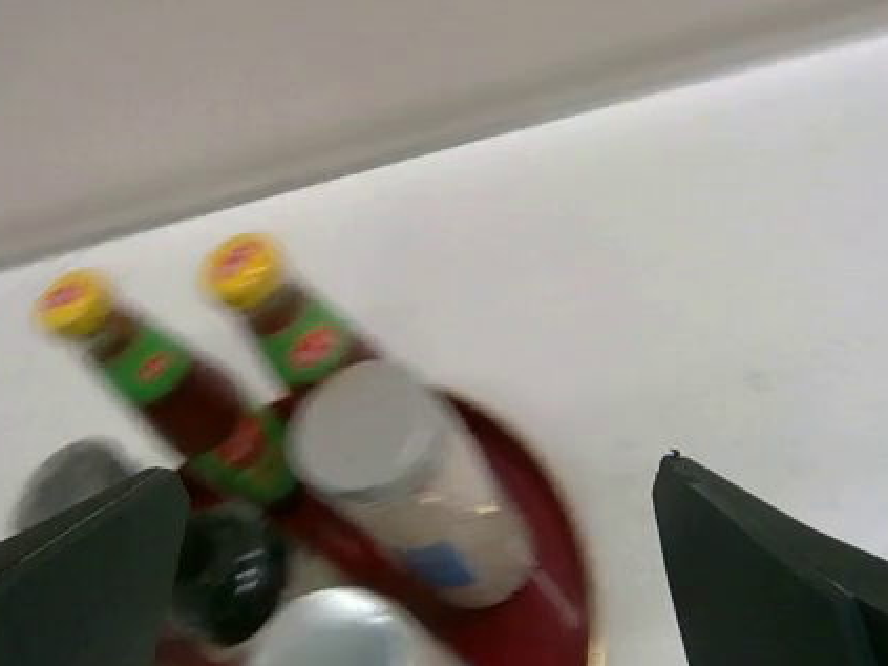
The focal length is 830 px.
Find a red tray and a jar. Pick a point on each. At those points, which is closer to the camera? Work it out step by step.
Red tray: at (532, 641), depth ≈ 39.9 cm
Jar: at (378, 446), depth ≈ 30.6 cm
Compare the depths: 30.6 < 39.9
Closer to the camera: jar
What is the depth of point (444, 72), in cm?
60.0
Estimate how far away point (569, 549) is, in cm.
41.4
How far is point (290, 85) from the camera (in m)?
0.61
